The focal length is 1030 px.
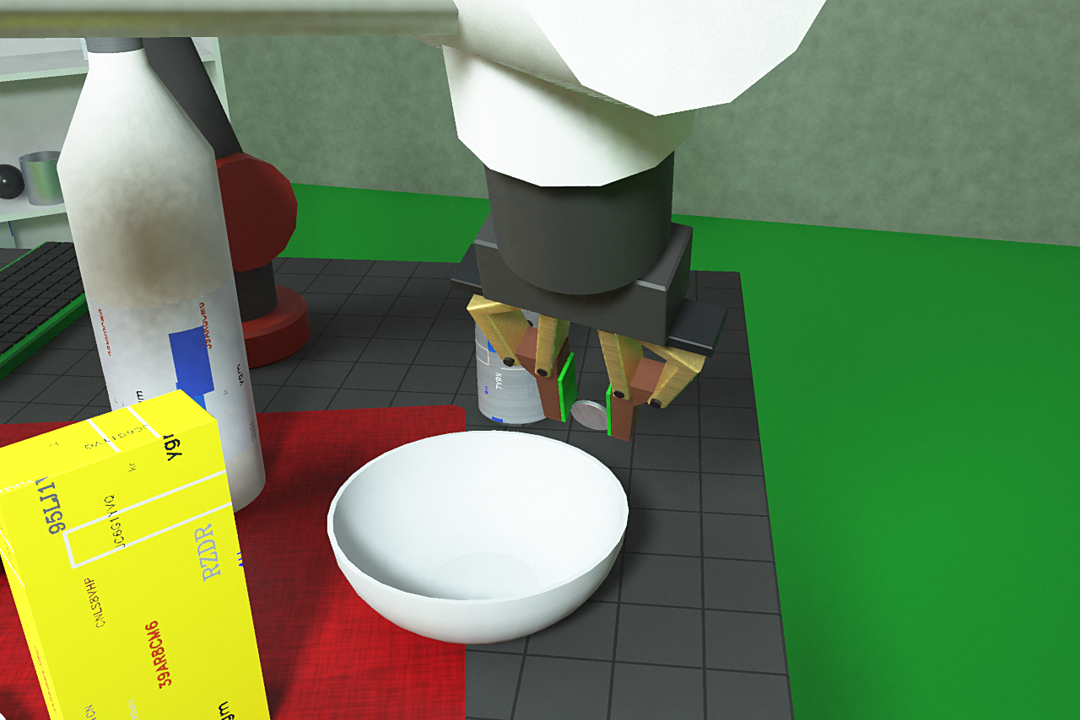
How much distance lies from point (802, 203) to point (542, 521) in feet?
11.490

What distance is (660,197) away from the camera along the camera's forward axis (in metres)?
0.320

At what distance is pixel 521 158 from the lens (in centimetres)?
28.5

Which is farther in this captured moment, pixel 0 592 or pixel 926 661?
pixel 926 661

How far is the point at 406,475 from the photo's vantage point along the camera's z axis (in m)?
0.645

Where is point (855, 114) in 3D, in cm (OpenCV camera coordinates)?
(114.1, -88.8, 373.3)

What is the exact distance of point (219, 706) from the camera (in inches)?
19.40

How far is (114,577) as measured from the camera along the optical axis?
1.420 ft

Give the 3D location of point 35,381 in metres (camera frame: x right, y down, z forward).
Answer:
(-0.421, 0.018, 0.864)

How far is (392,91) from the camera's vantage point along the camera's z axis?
4.227m

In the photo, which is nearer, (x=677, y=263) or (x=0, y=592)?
(x=677, y=263)

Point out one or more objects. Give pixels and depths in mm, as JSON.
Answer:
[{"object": "bottle", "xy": [157, 252], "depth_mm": 595}]

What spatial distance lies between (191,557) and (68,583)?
0.170 ft

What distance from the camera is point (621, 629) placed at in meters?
0.581

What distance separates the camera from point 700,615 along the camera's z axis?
0.590 meters

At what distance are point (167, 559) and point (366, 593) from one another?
0.117m

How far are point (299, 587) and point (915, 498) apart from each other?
6.427 feet

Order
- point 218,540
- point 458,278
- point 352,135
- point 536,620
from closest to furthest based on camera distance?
point 458,278, point 218,540, point 536,620, point 352,135
